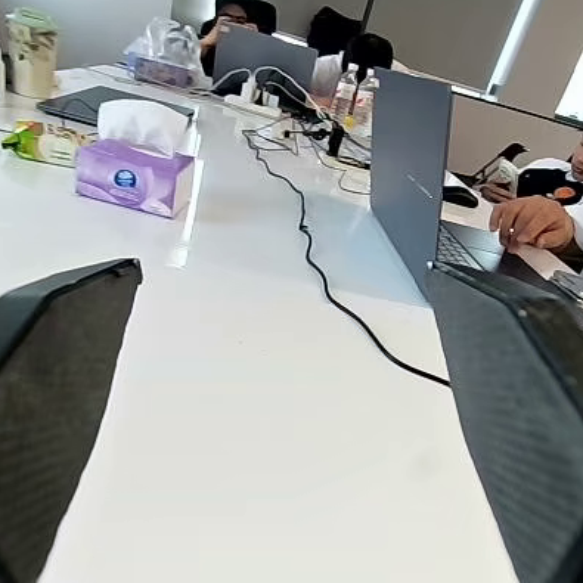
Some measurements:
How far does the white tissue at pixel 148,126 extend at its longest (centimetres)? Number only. 11.1
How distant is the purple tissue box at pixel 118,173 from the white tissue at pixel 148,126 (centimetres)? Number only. 7.1
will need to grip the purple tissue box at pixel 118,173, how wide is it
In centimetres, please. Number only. 7.0
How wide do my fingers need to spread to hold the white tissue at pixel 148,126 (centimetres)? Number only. 6.1
